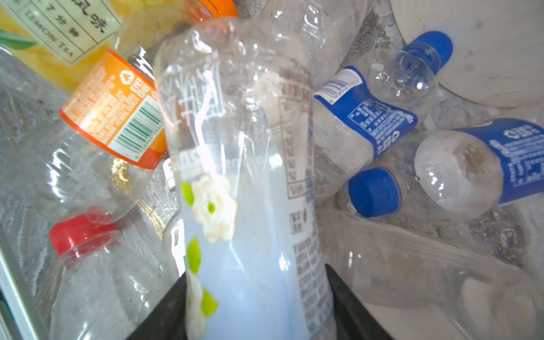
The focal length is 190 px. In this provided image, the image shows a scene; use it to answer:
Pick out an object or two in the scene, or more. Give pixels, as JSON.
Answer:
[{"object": "pale blue flower label", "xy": [244, 147]}]

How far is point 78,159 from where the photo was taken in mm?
107

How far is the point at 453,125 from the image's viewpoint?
0.173 metres

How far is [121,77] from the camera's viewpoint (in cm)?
9.7

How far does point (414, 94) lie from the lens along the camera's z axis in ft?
0.453

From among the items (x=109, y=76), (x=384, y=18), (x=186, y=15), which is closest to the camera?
(x=109, y=76)

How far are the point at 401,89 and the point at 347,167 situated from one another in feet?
0.268

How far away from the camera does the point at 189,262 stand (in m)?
0.065

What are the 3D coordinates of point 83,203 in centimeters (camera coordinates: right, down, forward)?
(-10.4, 2.0, 11.2)

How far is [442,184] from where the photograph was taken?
12.3cm

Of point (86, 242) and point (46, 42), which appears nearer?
point (46, 42)

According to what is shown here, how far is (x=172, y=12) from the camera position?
0.397 feet

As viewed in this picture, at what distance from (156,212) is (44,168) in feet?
0.228

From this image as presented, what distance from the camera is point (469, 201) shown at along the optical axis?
0.120m

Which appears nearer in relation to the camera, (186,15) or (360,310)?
(360,310)

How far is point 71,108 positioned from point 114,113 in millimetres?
20

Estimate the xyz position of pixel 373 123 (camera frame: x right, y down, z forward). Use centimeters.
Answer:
(7.0, -2.5, 11.5)

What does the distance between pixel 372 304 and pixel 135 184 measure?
20.6 cm
